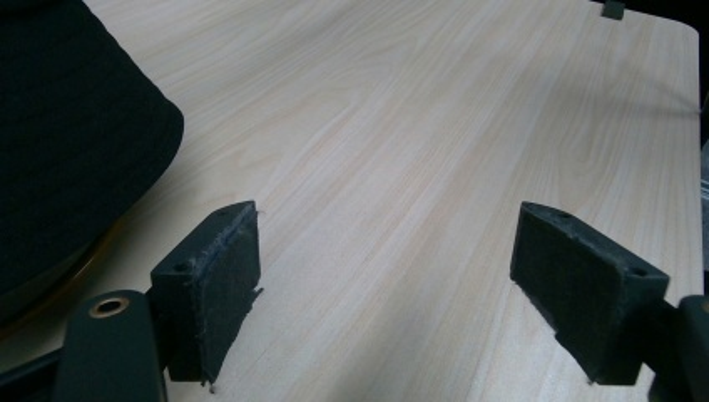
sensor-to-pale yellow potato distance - not visible
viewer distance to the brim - 13 cm
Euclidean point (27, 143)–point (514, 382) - 20 cm
